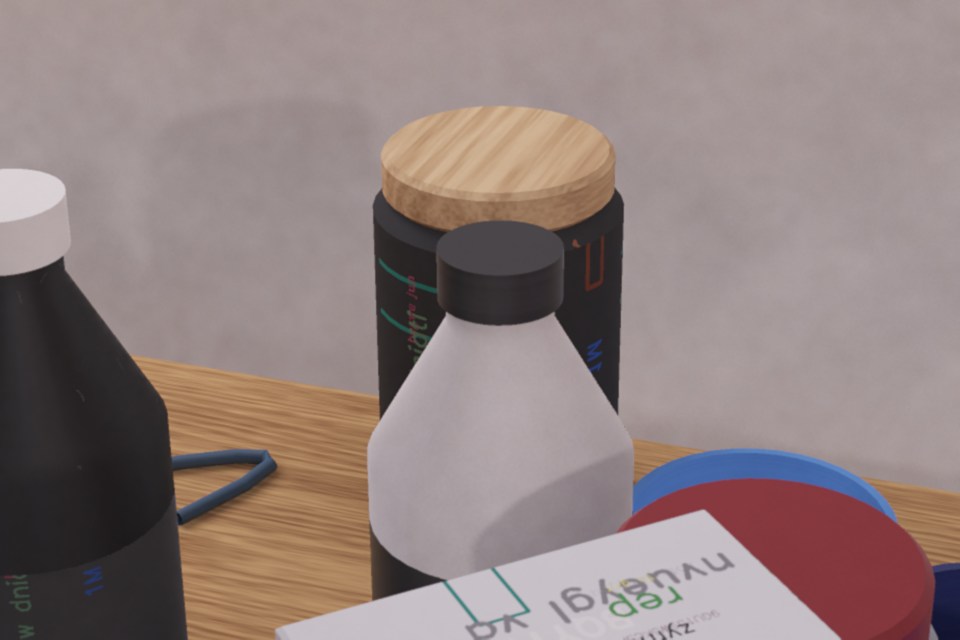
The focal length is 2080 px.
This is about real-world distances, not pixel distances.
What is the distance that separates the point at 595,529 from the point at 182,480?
0.912 feet

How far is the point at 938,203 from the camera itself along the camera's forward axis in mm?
889

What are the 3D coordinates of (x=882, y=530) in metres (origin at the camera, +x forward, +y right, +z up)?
(0.433, 0.084, -0.044)

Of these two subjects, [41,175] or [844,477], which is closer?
[41,175]

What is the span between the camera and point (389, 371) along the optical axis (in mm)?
680

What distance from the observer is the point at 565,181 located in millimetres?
640

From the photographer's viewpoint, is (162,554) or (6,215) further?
(162,554)

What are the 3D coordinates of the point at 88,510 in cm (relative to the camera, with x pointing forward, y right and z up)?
(47.7, -9.0, -4.4)

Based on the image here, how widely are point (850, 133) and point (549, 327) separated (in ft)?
1.408

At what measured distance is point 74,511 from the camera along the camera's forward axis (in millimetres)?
475

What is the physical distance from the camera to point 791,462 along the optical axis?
2.312ft

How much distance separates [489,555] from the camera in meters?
0.489

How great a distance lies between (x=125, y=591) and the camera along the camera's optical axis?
0.493 m

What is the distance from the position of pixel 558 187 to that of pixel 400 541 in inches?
6.75

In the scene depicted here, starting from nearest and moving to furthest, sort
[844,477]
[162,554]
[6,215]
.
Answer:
[6,215], [162,554], [844,477]

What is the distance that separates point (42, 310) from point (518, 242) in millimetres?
111

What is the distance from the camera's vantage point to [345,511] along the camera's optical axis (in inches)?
28.38

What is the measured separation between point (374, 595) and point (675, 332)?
45.5 cm

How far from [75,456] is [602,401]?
0.415 feet

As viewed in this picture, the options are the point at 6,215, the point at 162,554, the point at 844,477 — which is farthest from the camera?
the point at 844,477

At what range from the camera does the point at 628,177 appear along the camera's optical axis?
3.056 feet

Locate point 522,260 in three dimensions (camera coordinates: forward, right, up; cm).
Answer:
(48.1, 1.0, 1.4)

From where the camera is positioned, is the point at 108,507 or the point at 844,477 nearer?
the point at 108,507
